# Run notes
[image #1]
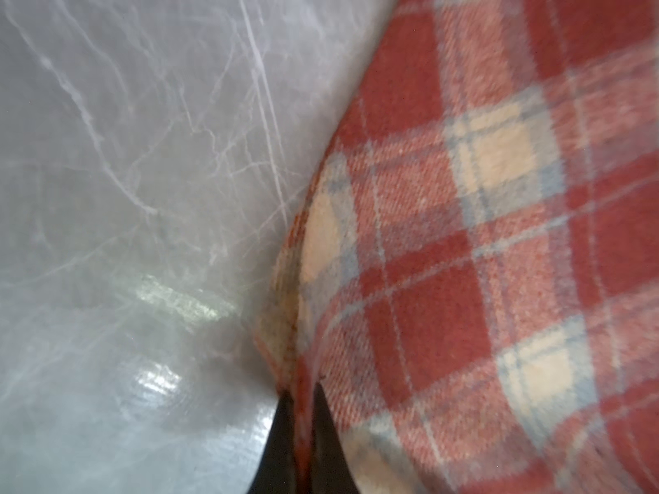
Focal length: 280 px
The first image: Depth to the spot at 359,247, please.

110 mm

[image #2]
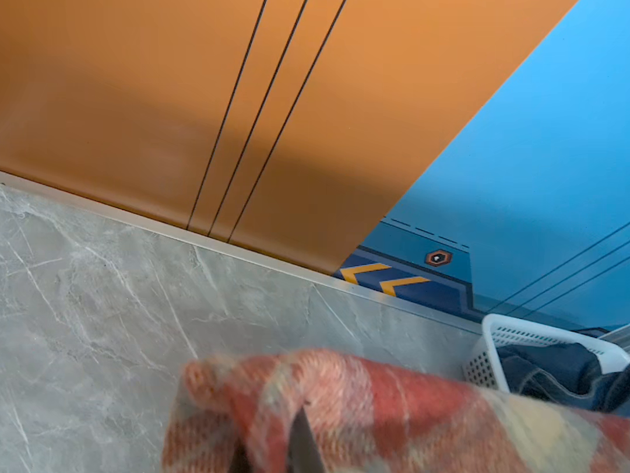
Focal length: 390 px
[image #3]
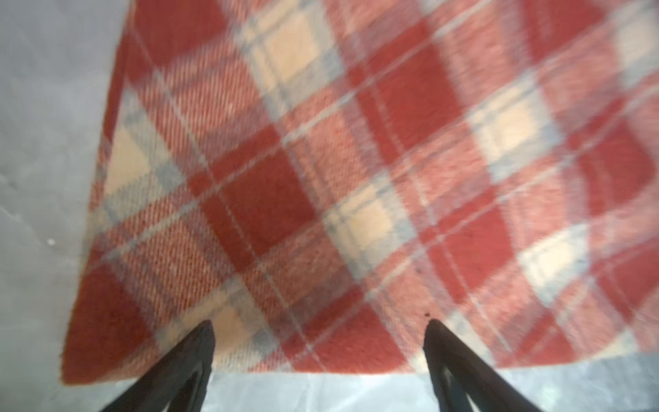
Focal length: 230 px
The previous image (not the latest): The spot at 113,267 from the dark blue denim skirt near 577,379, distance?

727 mm

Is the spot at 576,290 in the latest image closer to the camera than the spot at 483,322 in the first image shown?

nope

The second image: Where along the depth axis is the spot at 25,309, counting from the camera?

460 mm

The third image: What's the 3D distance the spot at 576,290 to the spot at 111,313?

261 mm

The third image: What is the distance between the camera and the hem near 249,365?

130 mm

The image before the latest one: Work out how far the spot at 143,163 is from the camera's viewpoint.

541 mm

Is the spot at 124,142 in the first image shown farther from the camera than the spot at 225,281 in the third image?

nope

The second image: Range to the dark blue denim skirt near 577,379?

679 mm

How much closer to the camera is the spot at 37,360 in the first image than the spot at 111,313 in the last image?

22 mm

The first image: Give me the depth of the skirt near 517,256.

115 mm

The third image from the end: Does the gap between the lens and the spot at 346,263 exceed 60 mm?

yep

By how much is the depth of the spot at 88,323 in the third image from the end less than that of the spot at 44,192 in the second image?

452 mm

